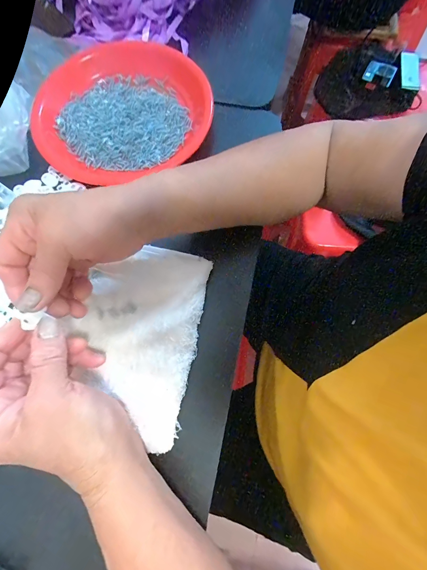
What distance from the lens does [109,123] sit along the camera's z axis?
347mm

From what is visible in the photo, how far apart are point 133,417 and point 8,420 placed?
10.3cm

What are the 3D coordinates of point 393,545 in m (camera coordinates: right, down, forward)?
(0.108, 0.157, 0.162)

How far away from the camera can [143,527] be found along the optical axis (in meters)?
0.181

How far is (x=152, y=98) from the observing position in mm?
360

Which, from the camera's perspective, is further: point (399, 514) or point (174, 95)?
point (174, 95)

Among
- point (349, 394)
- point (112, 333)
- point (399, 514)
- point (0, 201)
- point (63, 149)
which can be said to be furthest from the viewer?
point (63, 149)

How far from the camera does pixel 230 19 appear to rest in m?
0.468

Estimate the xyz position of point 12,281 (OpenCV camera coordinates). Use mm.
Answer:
(-157, -3, 210)

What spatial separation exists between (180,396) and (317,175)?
0.259 meters

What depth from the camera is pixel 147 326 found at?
26.4 centimetres

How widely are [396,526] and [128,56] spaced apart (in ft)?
1.854

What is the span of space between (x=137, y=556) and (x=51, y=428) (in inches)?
4.01

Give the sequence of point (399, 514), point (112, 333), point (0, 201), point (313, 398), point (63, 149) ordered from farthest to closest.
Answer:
point (63, 149) > point (0, 201) > point (112, 333) > point (313, 398) > point (399, 514)

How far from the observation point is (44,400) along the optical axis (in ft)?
0.579

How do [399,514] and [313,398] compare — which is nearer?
[399,514]

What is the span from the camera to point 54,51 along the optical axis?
400mm

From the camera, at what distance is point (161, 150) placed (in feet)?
1.129

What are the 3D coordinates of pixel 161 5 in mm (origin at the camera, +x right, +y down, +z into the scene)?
(-76, -407, 392)

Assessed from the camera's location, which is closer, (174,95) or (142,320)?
(142,320)

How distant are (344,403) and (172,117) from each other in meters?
0.382

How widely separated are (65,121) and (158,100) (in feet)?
0.413

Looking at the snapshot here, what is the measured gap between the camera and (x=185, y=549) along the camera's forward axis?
18.9 centimetres
